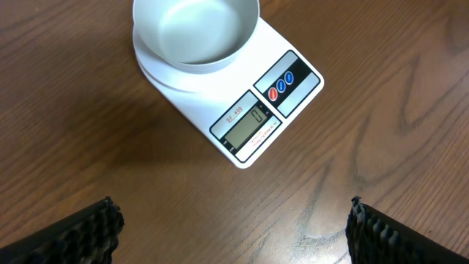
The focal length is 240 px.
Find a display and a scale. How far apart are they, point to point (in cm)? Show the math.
Display: pixel (254, 118), depth ~ 27.3 cm
Scale: pixel (242, 102), depth ~ 27.3 cm
Offset in the image plane ~ 2.3 cm
Depth offset = 27.3 - 27.3 = 0.0 cm
Distance = sqrt(offset in the image plane**2 + depth offset**2) = sqrt(2.3**2 + 0.0**2) = 2.3 cm
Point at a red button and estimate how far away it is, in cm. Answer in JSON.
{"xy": [272, 91], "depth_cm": 28.0}
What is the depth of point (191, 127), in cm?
28.5
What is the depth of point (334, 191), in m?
0.280
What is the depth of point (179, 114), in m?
0.288
